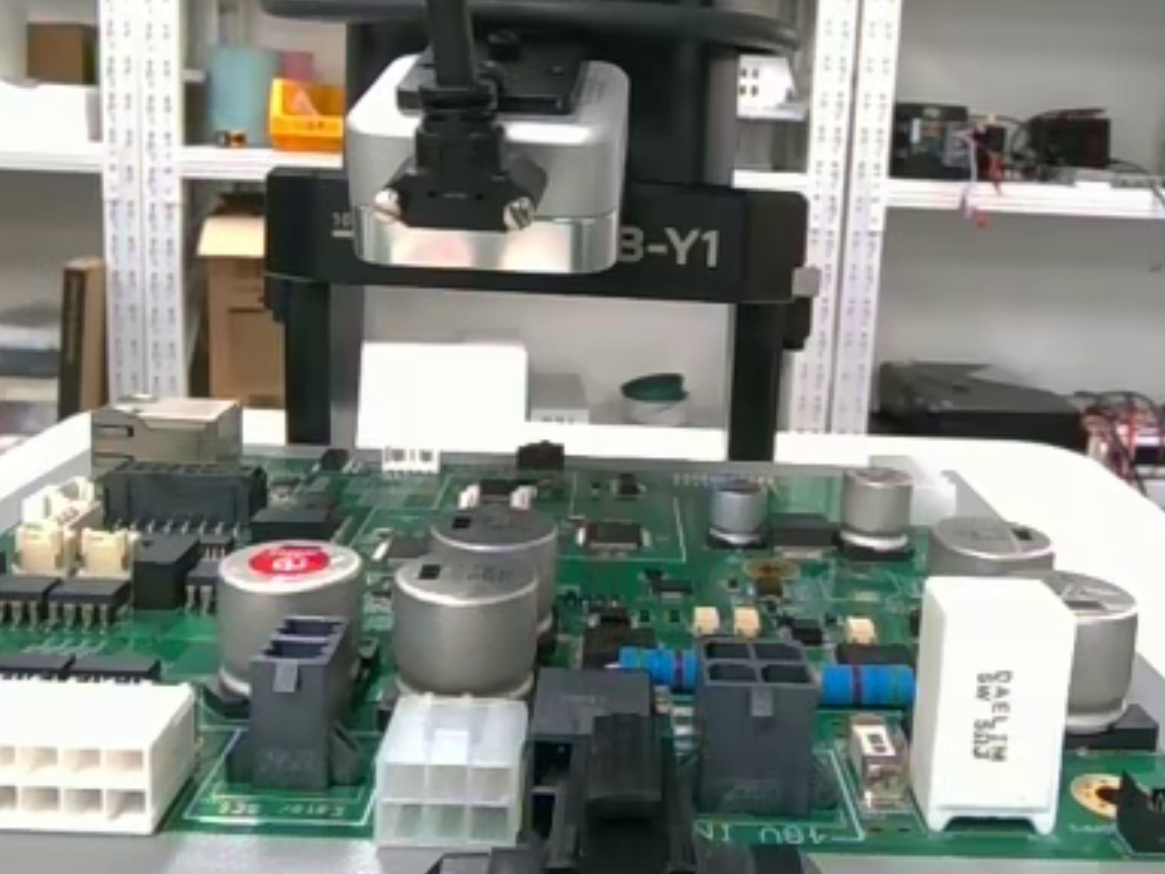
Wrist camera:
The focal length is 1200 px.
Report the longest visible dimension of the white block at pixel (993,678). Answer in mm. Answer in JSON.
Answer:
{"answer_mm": 29}
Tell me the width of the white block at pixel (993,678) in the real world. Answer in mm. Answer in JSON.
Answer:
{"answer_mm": 18}
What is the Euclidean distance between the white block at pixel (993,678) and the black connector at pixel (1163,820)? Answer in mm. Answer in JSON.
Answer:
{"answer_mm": 24}
